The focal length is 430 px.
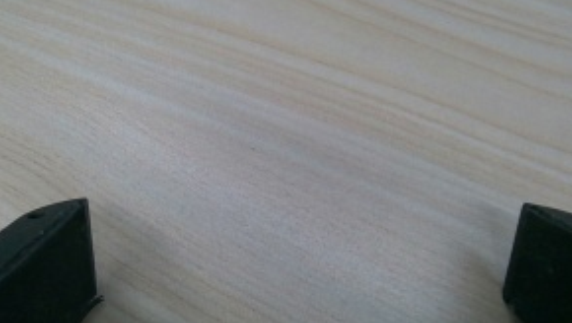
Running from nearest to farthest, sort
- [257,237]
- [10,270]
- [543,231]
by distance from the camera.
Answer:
1. [10,270]
2. [543,231]
3. [257,237]

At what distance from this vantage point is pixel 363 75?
0.131 metres

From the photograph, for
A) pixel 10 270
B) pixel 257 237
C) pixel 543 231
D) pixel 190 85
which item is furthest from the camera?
pixel 190 85

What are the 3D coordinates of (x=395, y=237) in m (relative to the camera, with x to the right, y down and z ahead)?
(0.027, 0.019, 0.107)

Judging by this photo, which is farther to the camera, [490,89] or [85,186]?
[490,89]

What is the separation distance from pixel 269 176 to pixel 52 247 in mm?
58

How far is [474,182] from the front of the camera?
0.116 m

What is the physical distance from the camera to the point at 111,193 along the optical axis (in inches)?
4.24

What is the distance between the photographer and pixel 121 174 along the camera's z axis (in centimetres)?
11.0

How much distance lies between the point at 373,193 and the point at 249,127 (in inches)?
1.50

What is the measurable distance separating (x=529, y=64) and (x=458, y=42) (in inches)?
0.85

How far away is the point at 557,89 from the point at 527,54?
14 millimetres

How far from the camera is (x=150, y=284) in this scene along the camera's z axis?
9.8 cm

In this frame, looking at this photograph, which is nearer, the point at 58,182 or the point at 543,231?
the point at 543,231

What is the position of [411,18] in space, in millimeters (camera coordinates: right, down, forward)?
(40, -46, 143)

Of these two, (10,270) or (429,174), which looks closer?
(10,270)

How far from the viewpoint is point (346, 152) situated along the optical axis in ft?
0.387

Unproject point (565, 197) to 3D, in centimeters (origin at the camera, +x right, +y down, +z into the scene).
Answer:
(7.2, 1.0, 11.5)

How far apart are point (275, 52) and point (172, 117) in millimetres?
38

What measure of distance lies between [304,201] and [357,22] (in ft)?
0.215

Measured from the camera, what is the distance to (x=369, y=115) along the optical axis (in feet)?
0.408

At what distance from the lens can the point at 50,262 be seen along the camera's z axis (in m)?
0.066

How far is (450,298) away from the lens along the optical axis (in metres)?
0.101
